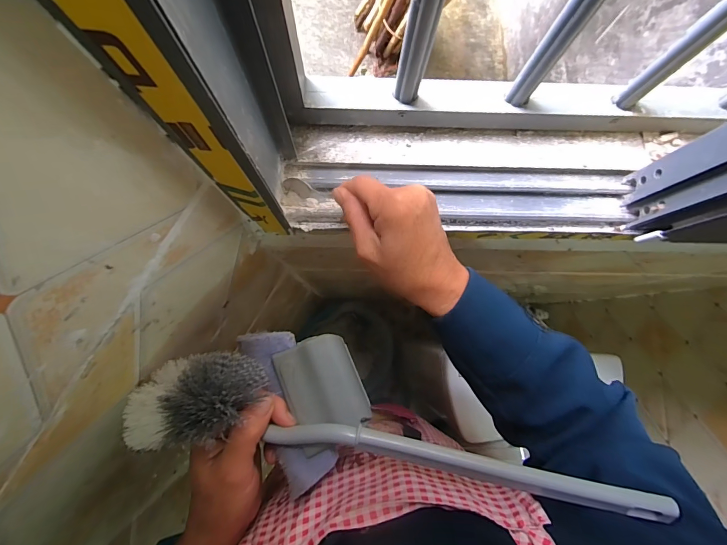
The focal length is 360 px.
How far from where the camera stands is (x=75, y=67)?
117 mm

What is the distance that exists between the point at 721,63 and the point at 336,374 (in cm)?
96.2

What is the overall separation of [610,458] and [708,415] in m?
0.677

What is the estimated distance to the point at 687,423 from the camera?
2.468ft

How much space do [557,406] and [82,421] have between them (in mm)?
342

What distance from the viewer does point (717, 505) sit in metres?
0.694

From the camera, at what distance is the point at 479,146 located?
0.374m

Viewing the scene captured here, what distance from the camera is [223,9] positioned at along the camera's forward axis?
0.176m

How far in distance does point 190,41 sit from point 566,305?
126.3 cm

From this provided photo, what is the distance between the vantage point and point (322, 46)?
1719 mm

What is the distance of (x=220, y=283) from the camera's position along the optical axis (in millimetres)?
318

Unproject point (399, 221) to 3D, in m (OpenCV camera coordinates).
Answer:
(0.025, -0.035, 0.249)

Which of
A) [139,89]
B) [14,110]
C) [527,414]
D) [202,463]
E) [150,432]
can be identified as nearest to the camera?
[14,110]

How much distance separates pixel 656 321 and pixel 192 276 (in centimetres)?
98.6

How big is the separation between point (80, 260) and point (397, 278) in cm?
18.5

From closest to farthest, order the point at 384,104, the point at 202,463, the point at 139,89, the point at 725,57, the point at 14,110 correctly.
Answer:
the point at 14,110 < the point at 139,89 < the point at 202,463 < the point at 384,104 < the point at 725,57

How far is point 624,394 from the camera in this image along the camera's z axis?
0.991 feet

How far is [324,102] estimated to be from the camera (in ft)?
1.126

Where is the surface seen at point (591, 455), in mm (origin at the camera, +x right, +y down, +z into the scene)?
(174, 139, 273)

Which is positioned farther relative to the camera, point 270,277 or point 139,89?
point 270,277

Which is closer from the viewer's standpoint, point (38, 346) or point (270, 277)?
point (38, 346)

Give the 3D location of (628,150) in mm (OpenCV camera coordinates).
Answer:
(278, -128, 377)

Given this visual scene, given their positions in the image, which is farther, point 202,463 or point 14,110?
point 202,463
